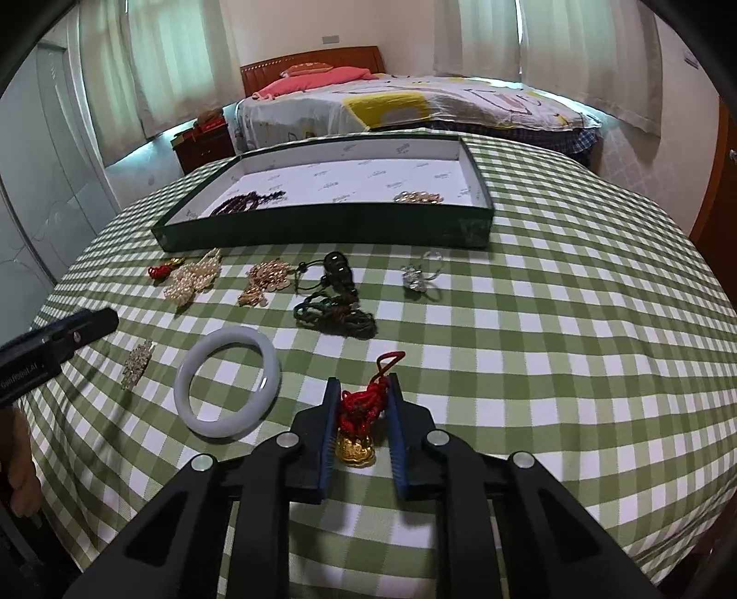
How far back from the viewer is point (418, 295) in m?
0.17

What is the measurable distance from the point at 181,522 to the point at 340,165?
38.7 cm

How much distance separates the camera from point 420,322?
6.20 inches

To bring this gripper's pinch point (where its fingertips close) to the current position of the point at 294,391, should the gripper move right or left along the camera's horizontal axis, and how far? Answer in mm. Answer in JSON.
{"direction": "left", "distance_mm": 35}

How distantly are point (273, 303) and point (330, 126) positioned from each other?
566 millimetres

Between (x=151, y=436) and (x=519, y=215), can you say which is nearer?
(x=151, y=436)

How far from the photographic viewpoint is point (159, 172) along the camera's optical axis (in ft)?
5.80

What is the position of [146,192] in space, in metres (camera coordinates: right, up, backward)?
(-1.923, 1.115, -1.810)

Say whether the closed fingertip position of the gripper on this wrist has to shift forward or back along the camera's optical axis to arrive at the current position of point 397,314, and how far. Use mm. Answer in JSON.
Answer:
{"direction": "forward", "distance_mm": 34}

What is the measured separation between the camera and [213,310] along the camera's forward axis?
0.19 metres

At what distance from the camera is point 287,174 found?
0.34 meters

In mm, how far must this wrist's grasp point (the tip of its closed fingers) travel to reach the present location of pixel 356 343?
33

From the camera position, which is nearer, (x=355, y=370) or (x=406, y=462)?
(x=406, y=462)

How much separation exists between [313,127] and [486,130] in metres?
0.51

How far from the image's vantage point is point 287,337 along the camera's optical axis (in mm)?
161

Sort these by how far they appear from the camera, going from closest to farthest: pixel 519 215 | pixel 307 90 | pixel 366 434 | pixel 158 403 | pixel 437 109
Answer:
1. pixel 366 434
2. pixel 158 403
3. pixel 519 215
4. pixel 437 109
5. pixel 307 90

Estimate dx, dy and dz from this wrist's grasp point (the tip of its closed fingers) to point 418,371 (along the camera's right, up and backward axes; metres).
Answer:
(0.028, 0.009, -0.008)

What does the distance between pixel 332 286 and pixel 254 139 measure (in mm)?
1776

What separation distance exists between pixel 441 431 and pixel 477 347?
7.8cm

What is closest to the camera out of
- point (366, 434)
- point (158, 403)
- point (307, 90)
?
point (366, 434)

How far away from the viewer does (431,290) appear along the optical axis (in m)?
0.17

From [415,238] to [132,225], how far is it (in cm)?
50.6

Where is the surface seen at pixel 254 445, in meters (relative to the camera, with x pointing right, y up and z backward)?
(-0.051, -0.062, -0.119)

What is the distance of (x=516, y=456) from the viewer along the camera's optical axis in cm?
6.2

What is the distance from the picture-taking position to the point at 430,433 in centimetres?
7.6

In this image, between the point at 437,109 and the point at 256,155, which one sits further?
the point at 437,109

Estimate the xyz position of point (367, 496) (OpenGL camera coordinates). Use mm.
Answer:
(3, -74, -99)
